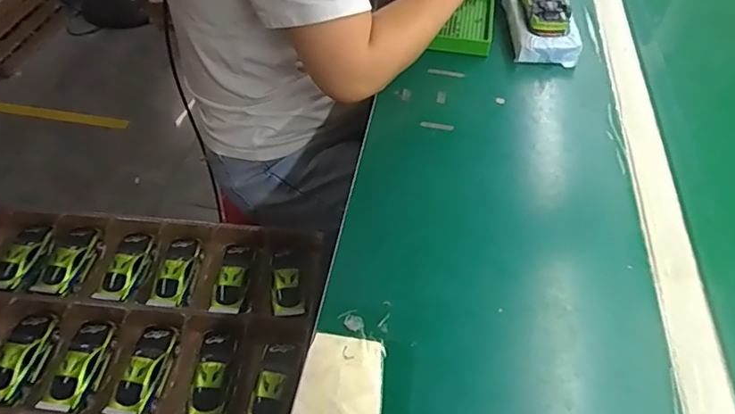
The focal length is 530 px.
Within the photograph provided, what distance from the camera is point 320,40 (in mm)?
615

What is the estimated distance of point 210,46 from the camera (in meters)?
0.710

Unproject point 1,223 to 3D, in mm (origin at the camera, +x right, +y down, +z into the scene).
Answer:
(-655, 29, 917)

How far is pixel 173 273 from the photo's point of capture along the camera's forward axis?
2.452 ft

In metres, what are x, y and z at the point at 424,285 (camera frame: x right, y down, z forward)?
(0.052, 0.074, 0.501)

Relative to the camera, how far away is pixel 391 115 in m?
0.662

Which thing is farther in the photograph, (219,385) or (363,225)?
(219,385)

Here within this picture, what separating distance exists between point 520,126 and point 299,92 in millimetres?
327

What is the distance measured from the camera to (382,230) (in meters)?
0.541

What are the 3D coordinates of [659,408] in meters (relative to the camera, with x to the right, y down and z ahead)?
(0.229, 0.158, 0.433)

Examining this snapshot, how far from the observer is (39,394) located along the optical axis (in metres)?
0.647

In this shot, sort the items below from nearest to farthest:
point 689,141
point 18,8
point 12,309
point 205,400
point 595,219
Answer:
point 595,219 < point 205,400 < point 12,309 < point 689,141 < point 18,8

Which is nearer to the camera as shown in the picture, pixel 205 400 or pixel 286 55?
pixel 205 400

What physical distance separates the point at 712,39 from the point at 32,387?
1633mm

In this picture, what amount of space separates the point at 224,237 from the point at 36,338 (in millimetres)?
288

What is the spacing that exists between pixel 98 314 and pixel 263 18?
459mm

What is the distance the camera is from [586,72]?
0.740 m

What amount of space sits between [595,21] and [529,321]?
54.5 cm

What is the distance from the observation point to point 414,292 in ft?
1.624

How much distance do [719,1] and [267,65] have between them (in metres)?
1.200

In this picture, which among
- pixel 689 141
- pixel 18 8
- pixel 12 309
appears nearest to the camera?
pixel 12 309

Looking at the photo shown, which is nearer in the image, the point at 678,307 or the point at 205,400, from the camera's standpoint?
the point at 678,307

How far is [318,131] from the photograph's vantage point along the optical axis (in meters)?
0.831
